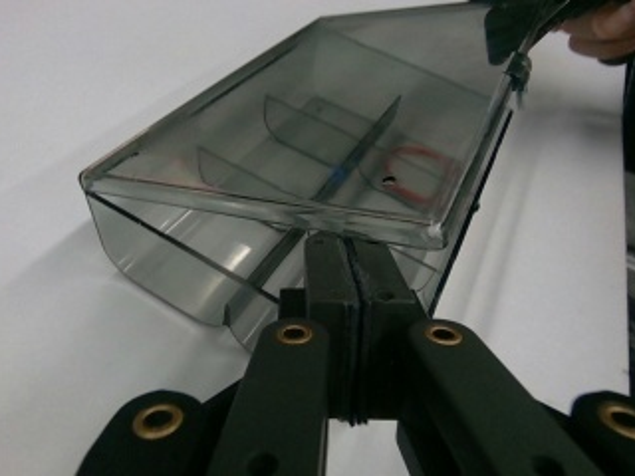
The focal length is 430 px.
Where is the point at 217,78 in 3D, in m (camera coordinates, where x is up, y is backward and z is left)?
(0.108, -0.288, 0.068)

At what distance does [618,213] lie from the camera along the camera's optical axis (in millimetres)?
275

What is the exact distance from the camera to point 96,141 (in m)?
0.23

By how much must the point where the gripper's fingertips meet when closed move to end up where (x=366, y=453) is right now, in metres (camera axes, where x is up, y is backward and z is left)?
(-0.069, -0.039, -0.011)

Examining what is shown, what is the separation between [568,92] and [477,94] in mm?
191

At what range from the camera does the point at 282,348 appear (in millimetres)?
67

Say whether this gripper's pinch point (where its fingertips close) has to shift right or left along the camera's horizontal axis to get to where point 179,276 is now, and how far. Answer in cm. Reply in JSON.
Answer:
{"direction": "left", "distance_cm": 5.5}

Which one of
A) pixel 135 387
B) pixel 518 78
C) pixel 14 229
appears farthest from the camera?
pixel 518 78

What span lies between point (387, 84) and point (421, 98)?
2.2 cm

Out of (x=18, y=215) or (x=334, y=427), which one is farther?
(x=18, y=215)

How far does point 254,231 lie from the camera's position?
0.21 meters

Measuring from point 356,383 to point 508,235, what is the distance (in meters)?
0.19

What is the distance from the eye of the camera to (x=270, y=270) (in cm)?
19.3

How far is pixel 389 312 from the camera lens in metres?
0.08

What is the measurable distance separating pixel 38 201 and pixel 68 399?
0.323 ft

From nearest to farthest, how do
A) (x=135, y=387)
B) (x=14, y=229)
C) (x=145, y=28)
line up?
(x=135, y=387)
(x=14, y=229)
(x=145, y=28)

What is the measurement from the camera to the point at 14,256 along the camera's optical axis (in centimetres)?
17.4

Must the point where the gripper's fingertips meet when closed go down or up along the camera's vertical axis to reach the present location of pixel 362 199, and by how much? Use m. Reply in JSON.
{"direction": "up", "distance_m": 0.028}

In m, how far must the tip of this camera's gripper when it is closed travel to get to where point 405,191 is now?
0.14

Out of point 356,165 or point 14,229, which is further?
point 356,165

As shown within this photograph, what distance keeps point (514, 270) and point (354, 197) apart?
0.299 ft

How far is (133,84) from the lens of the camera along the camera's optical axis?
0.876 ft

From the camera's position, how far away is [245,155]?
0.24 metres

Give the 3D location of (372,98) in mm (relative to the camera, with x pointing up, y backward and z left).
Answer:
(88, -272, -34)

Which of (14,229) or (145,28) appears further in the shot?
(145,28)

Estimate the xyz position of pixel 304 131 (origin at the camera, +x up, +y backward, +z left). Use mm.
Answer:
(65, -263, 8)

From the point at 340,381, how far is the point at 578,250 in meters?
0.22
